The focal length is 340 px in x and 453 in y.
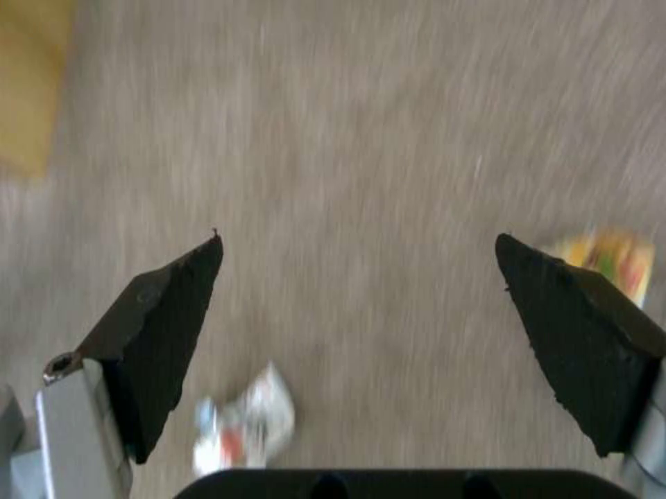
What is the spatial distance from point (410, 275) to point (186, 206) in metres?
0.237

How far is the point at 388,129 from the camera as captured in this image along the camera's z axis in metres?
0.315

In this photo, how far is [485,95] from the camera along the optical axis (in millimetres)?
298

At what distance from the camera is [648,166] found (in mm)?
254

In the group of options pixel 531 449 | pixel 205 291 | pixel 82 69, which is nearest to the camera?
pixel 205 291

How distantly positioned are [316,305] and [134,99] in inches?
12.15

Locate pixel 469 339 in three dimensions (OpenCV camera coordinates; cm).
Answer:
(10.5, 5.3, 26.0)

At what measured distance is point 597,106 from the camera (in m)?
0.272

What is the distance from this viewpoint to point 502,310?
0.259 m

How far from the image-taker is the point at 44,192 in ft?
1.343

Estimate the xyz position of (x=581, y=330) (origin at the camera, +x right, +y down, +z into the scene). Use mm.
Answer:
(62, 16, 83)

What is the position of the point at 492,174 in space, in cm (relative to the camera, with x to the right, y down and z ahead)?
(13.4, -4.7, 28.2)

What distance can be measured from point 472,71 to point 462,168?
0.075 metres

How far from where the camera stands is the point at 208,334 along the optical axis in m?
0.316

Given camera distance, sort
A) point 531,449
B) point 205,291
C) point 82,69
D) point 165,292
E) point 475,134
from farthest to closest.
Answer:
point 82,69 > point 475,134 > point 531,449 > point 205,291 > point 165,292

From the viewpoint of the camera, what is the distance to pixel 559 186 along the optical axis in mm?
267

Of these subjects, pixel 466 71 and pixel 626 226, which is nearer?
pixel 626 226

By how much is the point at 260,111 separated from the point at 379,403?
250 mm

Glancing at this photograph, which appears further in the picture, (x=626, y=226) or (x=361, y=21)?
(x=361, y=21)

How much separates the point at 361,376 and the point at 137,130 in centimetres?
33.8

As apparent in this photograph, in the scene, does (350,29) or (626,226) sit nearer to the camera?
(626,226)

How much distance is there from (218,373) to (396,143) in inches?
8.99

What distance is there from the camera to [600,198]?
25.7 cm
